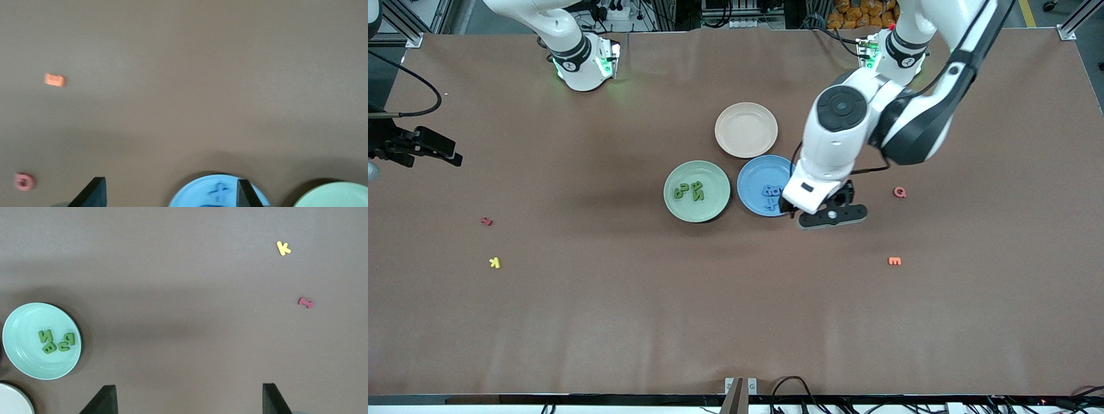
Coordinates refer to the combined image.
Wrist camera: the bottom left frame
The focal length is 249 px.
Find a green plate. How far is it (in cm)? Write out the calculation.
Pixel: (26, 328)
Endpoints: (12, 311), (71, 370)
Size in pixels = √((71 - 12)² + (370 - 311)²) = 83 px
Actual size ≈ 20.2 cm
Depth = focal length × actual size / size in pixels = 249 × 20.2 / 83 = 60.6 cm
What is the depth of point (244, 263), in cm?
57.1
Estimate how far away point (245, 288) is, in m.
0.58
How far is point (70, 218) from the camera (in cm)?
57.8
